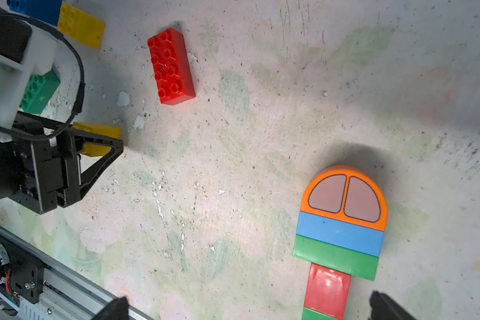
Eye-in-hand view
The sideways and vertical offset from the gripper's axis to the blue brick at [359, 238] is 9 cm to the right and 5 cm down.
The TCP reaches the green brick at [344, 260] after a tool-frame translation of 8 cm to the right, 6 cm down and 8 cm forward.
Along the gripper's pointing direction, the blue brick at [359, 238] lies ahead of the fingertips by 9 cm.
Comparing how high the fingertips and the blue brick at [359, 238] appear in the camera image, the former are lower.
